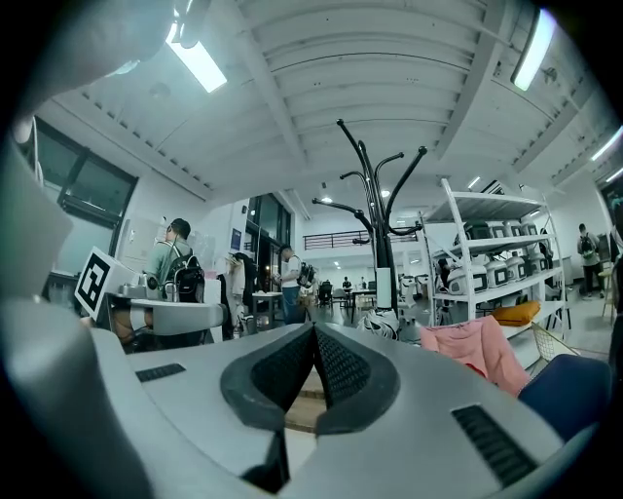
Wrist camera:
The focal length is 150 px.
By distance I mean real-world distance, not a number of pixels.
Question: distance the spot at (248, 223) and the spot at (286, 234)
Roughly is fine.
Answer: ~1.44 m

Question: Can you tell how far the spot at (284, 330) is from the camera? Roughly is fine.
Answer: ~0.10 m

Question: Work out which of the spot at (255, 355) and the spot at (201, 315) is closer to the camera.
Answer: the spot at (255, 355)

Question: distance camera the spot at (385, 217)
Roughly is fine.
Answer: ~0.39 m

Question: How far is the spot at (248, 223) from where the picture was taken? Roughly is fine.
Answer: ~3.87 m

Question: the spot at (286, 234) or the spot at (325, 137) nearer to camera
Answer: the spot at (325, 137)

